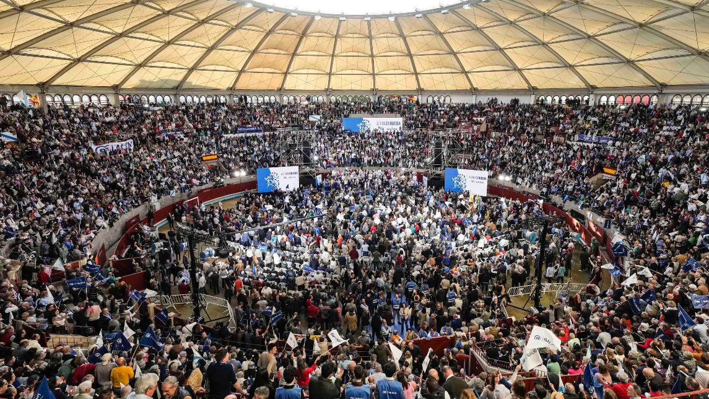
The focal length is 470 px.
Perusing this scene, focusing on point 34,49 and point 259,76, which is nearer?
point 34,49

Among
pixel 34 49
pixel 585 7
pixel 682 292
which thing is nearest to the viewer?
pixel 682 292

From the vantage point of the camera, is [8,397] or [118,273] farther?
[118,273]

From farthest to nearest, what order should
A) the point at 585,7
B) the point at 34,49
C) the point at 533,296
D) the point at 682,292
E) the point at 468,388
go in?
the point at 34,49, the point at 585,7, the point at 533,296, the point at 682,292, the point at 468,388

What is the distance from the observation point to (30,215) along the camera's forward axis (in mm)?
22633

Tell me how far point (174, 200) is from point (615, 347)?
31.5 metres

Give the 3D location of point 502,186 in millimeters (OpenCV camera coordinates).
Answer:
(13009, -1193, 40992)

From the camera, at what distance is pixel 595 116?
4177 cm

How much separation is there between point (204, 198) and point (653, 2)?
108ft

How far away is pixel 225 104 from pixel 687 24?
41427 mm

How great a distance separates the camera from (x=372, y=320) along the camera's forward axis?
17214mm

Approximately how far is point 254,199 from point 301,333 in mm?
19902

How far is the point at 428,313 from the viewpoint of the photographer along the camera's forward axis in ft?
58.6

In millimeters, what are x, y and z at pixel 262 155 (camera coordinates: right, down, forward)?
(-8983, -4346, 45769)

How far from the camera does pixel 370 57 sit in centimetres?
4669

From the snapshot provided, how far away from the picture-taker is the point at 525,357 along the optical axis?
989 centimetres

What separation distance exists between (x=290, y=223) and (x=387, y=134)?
24644 mm

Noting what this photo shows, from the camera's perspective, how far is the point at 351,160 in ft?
156

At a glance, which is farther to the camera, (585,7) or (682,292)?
(585,7)

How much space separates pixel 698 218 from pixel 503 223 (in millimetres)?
10994

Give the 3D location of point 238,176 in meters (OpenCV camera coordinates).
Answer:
(-10.56, -2.14, 42.71)

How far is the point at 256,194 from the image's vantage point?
41.3 meters

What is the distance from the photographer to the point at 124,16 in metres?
28.4
